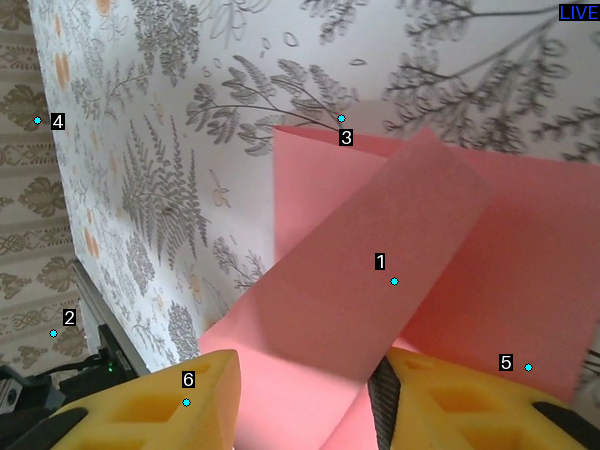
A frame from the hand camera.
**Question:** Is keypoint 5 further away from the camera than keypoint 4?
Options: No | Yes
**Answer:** No

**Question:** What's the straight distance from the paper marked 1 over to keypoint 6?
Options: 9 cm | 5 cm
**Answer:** 5 cm

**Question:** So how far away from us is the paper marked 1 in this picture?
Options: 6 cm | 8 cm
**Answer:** 8 cm

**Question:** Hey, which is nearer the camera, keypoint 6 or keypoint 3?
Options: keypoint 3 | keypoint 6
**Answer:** keypoint 6

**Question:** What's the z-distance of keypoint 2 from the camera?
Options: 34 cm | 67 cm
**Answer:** 67 cm

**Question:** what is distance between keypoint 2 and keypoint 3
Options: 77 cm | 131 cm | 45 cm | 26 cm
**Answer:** 77 cm

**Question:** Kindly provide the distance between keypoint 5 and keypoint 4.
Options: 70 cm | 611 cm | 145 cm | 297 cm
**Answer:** 70 cm

